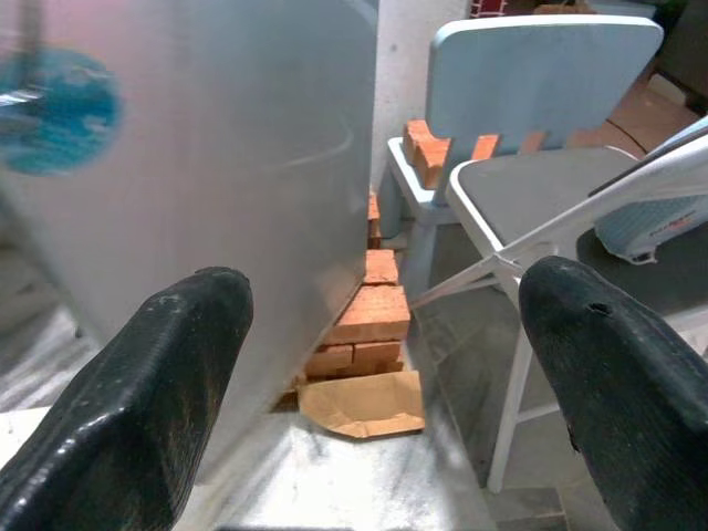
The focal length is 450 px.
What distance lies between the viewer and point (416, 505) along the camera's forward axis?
0.75 m

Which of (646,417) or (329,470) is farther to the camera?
(329,470)

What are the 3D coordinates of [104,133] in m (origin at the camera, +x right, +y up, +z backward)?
(-0.137, 0.071, -0.244)

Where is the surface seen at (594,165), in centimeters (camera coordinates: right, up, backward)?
(38.3, 16.0, -72.5)

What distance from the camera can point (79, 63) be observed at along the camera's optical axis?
0.22m

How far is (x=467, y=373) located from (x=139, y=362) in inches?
35.89

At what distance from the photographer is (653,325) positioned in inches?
2.67

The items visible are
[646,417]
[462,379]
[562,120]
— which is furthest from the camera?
[462,379]

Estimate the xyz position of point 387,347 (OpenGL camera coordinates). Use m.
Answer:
(0.056, -0.154, -0.831)

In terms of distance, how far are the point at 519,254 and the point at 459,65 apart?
28.0cm

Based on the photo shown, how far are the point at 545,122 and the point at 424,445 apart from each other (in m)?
0.60

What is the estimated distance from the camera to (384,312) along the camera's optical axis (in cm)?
79.0

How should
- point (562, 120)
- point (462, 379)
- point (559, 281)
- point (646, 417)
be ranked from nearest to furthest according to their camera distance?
point (646, 417)
point (559, 281)
point (562, 120)
point (462, 379)

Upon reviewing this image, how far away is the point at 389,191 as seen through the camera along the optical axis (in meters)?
1.05

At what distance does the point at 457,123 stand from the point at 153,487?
71.5cm

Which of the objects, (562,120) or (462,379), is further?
(462,379)

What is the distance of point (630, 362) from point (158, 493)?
0.07 meters

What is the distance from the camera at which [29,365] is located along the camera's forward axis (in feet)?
3.00

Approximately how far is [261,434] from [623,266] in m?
0.66

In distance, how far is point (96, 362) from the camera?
63 mm

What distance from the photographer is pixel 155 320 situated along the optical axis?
70mm

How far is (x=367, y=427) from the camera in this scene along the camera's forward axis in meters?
0.81

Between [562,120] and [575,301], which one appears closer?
[575,301]
